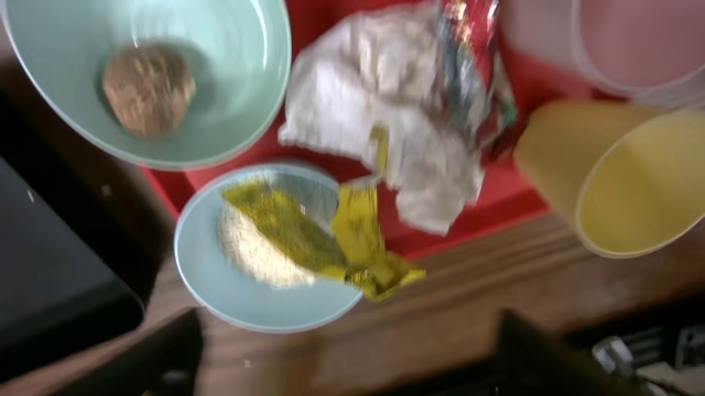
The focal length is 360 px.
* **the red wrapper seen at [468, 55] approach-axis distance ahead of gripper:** 9.8 centimetres
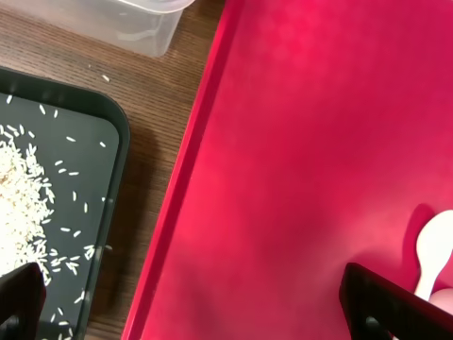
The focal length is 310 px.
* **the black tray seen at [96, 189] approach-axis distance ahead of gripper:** 11.7 centimetres
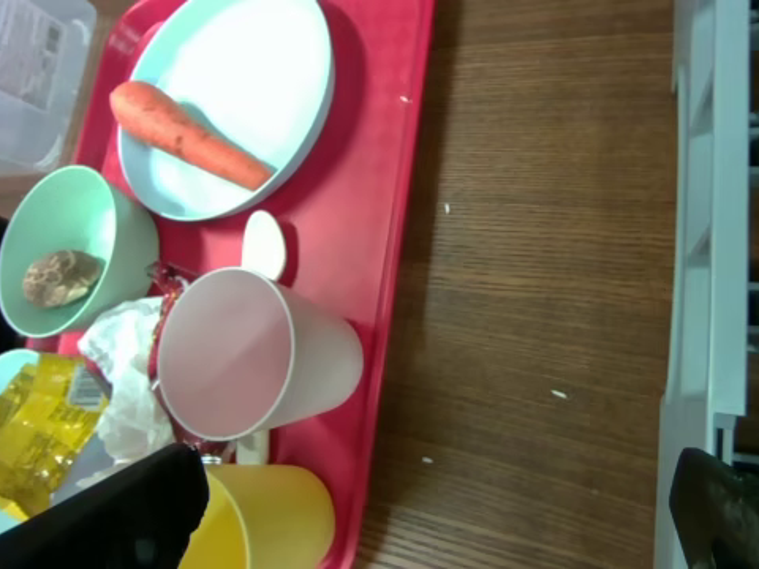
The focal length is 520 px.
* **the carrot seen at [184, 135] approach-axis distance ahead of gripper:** 27.8 centimetres
